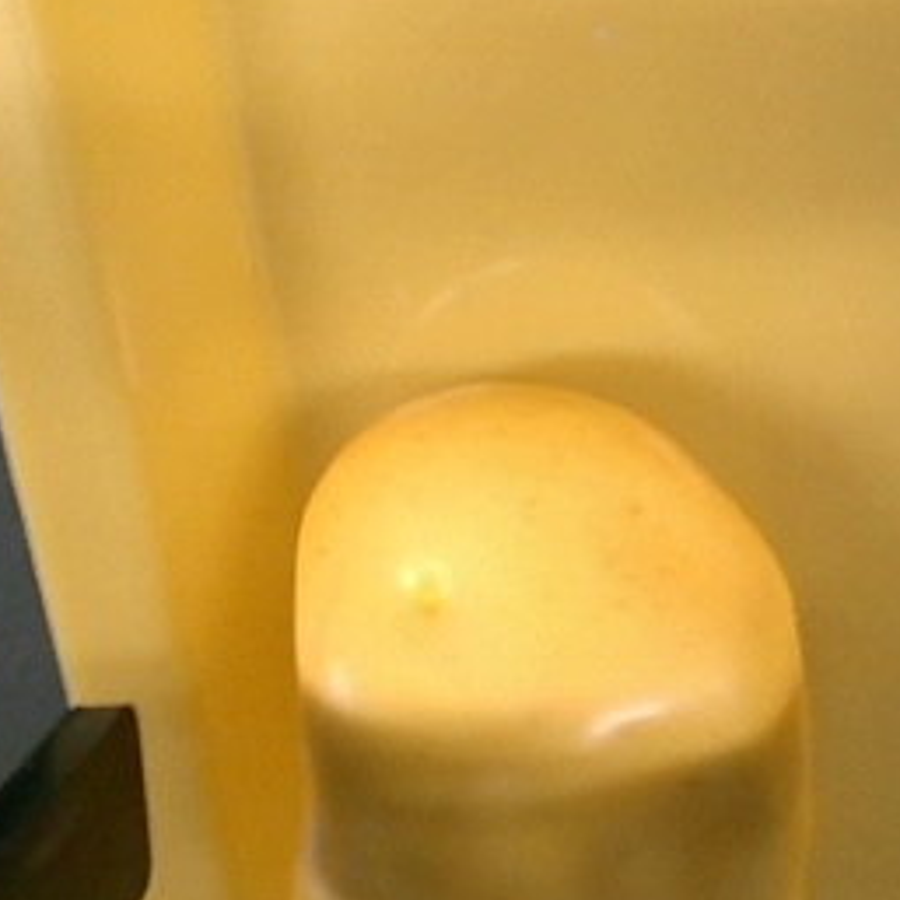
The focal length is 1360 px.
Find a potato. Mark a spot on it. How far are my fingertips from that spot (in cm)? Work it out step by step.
Where the fingertips would meet: pixel (545, 790), depth ≈ 16.4 cm
Potato: pixel (541, 775), depth ≈ 14.4 cm
Forward = object depth - fingertip depth = 14.4 - 16.4 = -2.0 cm
Right of the fingertips ≈ 0.1 cm
Down from the fingertips ≈ -0.9 cm
Distance = sqrt(forward^2 + right^2 + down^2) = sqrt((-2.0)^2 + 0.1^2 + (-0.9)^2) = 2.2 cm
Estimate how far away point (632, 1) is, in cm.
16.8
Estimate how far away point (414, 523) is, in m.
0.151
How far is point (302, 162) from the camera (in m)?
0.173
